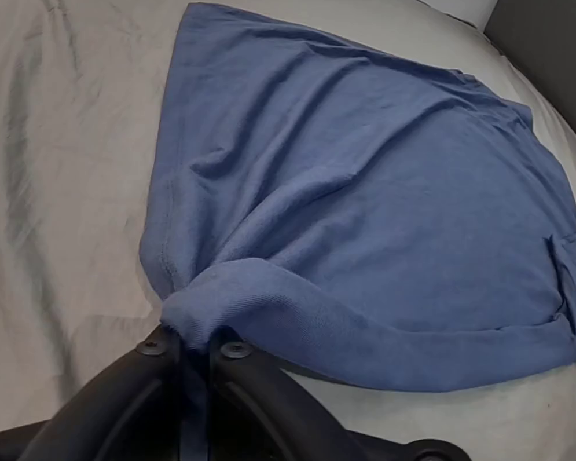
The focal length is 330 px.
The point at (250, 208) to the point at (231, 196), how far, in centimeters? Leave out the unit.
1.6
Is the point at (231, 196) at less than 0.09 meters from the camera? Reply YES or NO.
NO
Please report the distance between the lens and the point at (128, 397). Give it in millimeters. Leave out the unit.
65
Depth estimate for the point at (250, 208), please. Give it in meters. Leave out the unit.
0.216
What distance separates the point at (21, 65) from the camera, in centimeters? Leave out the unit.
21.8
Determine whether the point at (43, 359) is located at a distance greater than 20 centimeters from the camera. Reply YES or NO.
NO
